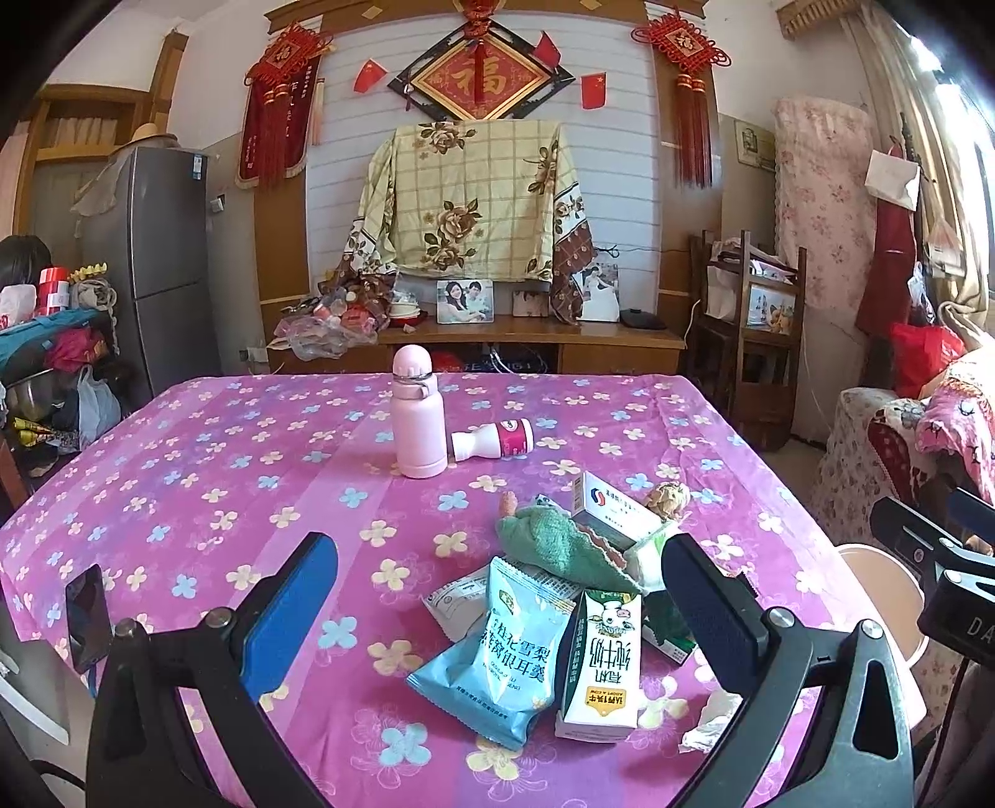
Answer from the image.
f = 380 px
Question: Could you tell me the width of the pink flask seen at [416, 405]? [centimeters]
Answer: 6.6 cm

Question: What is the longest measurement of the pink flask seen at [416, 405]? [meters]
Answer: 0.171 m

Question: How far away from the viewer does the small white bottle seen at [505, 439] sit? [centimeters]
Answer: 51.8 cm

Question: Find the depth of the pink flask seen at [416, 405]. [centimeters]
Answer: 45.2 cm

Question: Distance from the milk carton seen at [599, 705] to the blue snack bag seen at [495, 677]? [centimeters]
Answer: 6.9 cm

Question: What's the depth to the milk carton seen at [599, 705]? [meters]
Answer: 0.187 m

